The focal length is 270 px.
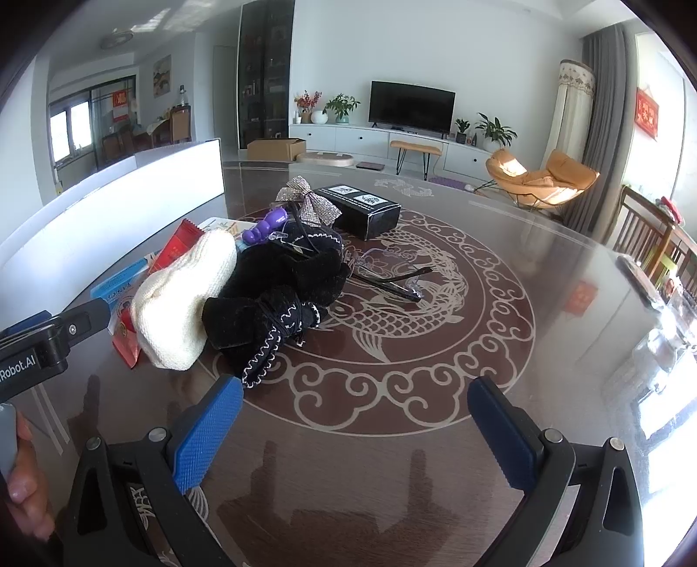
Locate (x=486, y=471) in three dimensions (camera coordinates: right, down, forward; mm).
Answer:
(76, 98, 115)

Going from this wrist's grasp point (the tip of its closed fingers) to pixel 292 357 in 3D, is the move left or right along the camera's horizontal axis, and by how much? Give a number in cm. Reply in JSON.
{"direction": "left", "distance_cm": 4.1}

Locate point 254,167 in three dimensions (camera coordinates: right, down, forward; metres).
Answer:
(-0.231, -0.310, 0.547)

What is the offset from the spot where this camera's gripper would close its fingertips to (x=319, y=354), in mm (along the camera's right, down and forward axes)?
(-23, 0, 45)

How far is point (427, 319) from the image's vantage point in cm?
20.6

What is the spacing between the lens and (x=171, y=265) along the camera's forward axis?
146 mm

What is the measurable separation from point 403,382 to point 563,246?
16.40 inches

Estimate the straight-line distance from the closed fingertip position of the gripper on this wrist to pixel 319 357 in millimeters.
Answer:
49

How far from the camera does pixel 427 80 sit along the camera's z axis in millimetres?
1976

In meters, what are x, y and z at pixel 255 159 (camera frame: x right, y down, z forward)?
(-1.121, -1.605, 2.642)

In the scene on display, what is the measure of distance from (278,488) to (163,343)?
9.9 cm

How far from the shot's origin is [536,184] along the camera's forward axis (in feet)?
4.337

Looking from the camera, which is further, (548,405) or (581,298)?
(581,298)

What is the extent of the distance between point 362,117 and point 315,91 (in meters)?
0.668

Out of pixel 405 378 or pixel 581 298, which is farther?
pixel 581 298

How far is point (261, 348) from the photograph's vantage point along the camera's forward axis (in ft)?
0.483

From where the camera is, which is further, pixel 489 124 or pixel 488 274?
pixel 489 124

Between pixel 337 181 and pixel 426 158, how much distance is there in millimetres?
2346

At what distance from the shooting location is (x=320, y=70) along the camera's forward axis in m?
2.208

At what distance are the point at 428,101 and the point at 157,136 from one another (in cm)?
387.0

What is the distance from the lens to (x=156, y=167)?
0.256 meters

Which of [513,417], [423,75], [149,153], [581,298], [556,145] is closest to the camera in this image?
[513,417]

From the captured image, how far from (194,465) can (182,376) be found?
4.47 inches

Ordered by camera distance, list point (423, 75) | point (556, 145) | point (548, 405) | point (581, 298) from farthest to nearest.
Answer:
point (423, 75)
point (556, 145)
point (581, 298)
point (548, 405)

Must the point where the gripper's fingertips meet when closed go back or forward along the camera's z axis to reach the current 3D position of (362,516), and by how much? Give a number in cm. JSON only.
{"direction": "back", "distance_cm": 3.0}

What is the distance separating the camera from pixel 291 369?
164 millimetres

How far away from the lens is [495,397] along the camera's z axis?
0.081 metres
